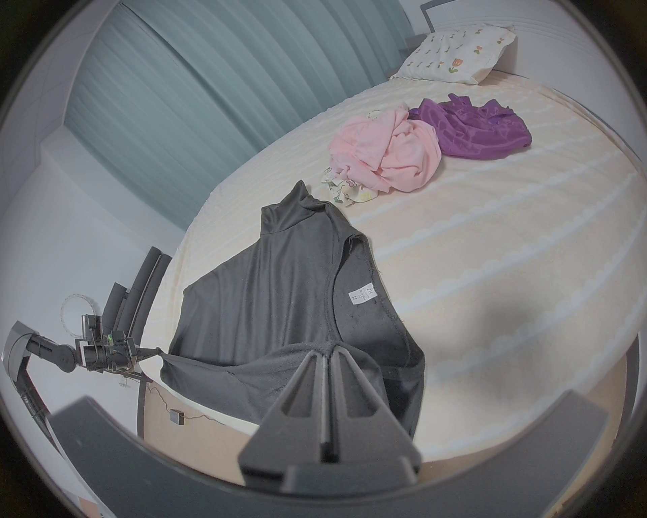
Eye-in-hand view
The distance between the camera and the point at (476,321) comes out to 13.1 centimeters.
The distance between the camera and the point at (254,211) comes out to 51.6 centimeters.
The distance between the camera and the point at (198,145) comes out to 125.5 centimeters.
